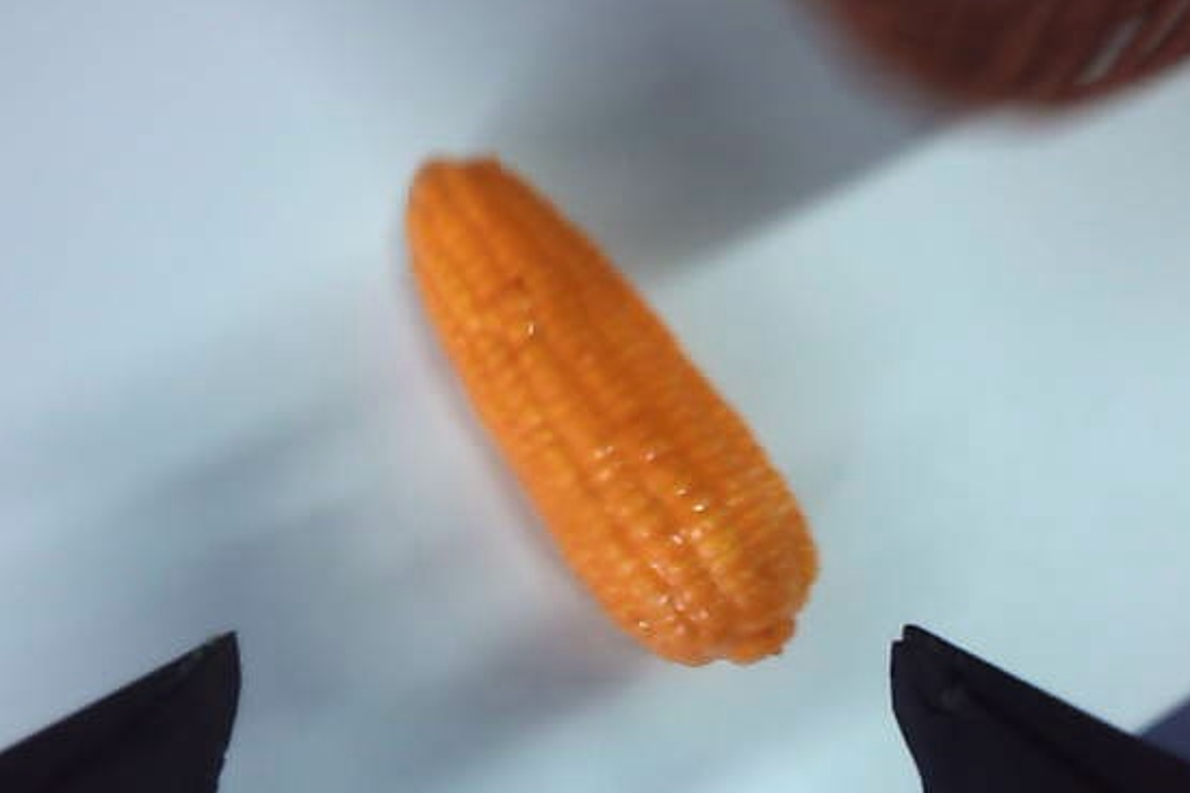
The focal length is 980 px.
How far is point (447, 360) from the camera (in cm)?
26.2
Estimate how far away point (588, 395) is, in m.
0.202
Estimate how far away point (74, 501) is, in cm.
24.4
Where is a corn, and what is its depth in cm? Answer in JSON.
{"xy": [610, 443], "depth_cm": 19.9}
